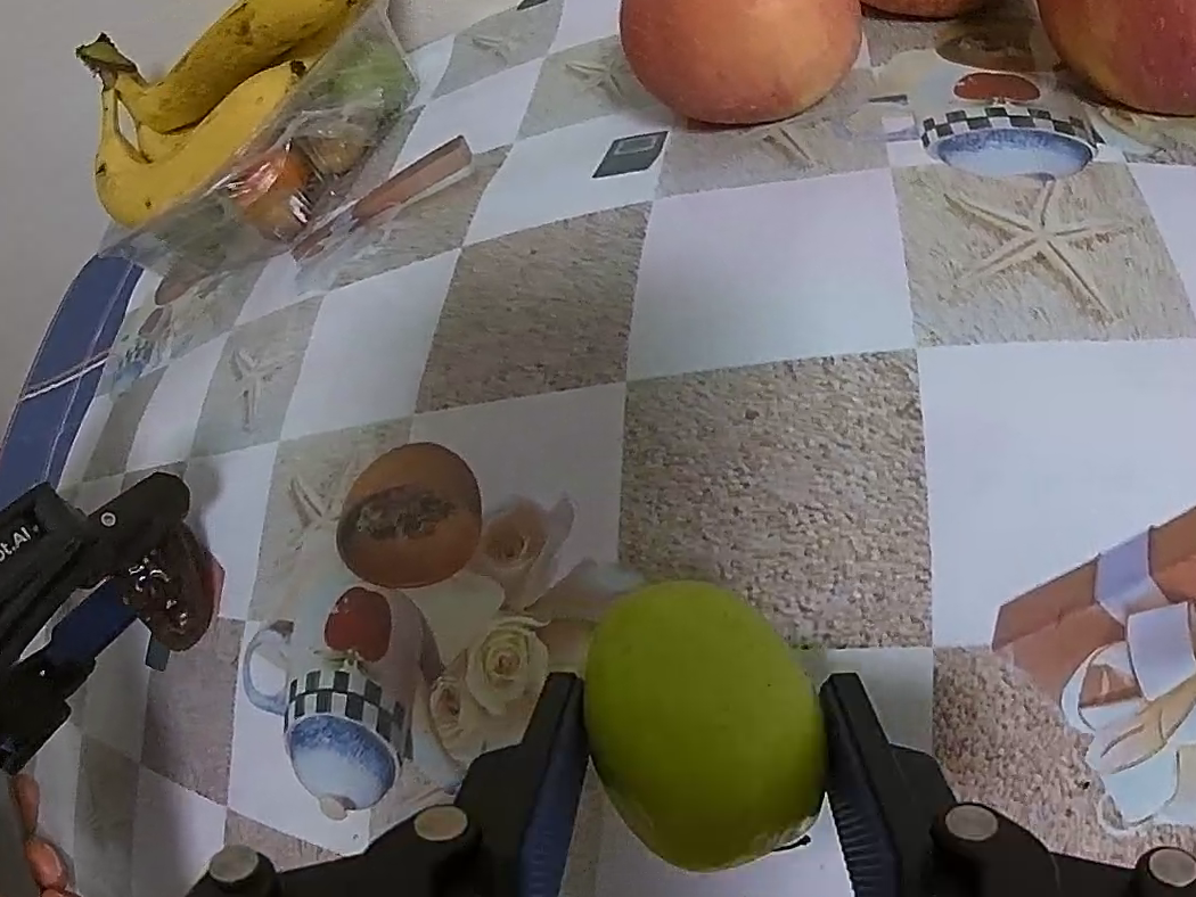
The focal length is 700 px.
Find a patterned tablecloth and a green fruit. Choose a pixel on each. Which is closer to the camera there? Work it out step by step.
Patterned tablecloth: at (780, 460), depth ~ 14.7 cm
Green fruit: at (705, 722), depth ~ 10.0 cm
Compare the depths: 10.0 < 14.7
Closer: green fruit
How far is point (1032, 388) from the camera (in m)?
0.13
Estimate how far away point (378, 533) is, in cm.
18.1
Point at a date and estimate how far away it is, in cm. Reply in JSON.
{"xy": [174, 590], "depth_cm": 18.4}
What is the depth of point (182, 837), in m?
0.17
